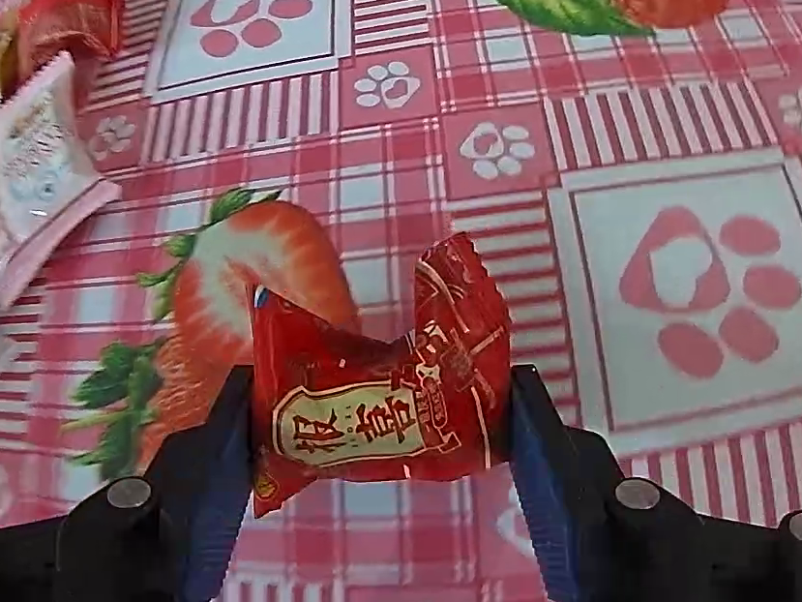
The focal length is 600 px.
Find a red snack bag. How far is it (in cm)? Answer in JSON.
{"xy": [341, 405], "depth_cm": 10.0}
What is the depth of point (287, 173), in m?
0.169
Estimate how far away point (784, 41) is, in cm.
15.6
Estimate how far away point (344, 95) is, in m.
0.178
